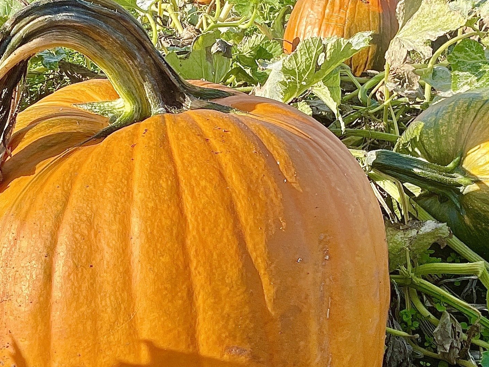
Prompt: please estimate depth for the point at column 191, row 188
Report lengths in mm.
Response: 539 millimeters

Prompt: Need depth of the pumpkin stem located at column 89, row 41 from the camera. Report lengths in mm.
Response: 562 millimeters

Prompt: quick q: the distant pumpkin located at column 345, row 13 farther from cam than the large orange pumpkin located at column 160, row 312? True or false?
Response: true

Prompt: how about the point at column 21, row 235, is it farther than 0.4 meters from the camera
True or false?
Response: true

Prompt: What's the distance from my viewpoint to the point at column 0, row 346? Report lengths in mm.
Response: 535 millimeters

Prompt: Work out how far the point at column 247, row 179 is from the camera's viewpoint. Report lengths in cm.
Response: 54 centimeters

